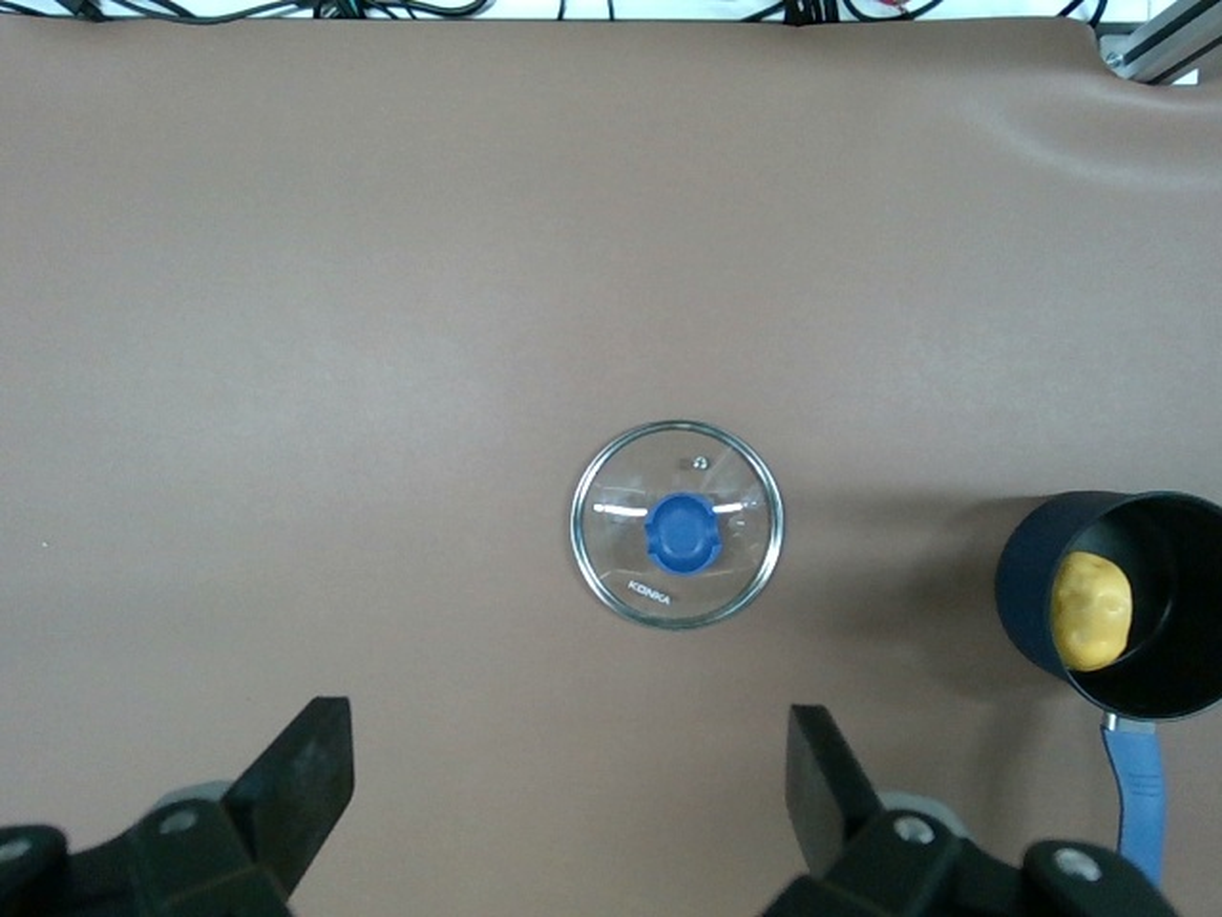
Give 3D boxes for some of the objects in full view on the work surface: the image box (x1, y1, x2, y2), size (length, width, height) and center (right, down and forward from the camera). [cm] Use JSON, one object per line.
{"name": "glass pot lid", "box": [571, 420, 783, 629], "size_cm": [17.0, 16.7, 5.6], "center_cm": [5.6, 5.5, 58.5]}

